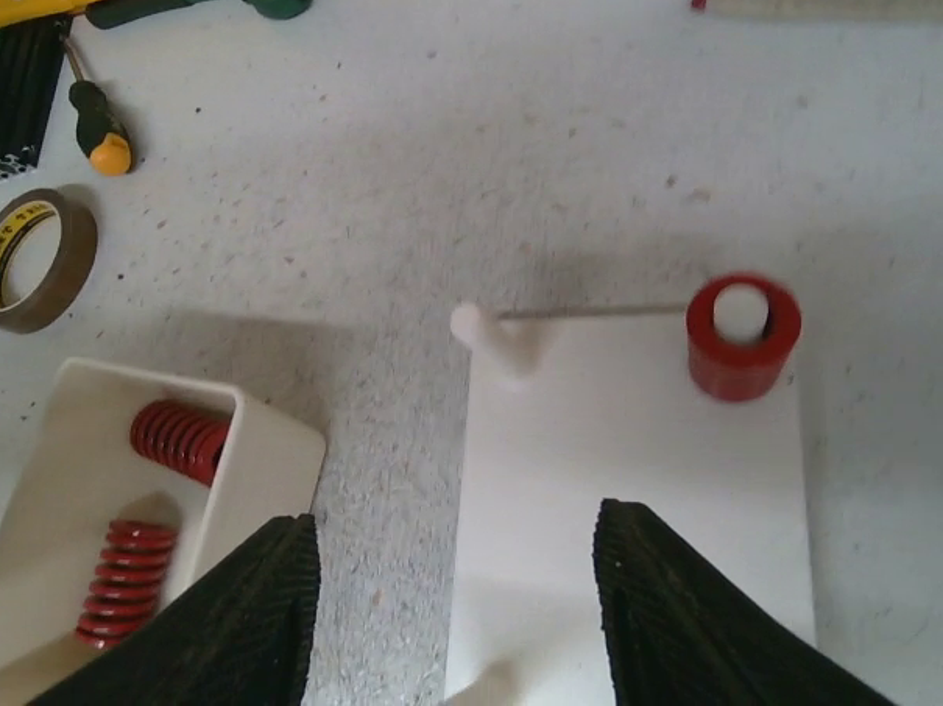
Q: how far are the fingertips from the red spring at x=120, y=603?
Approx. 23.6 cm.
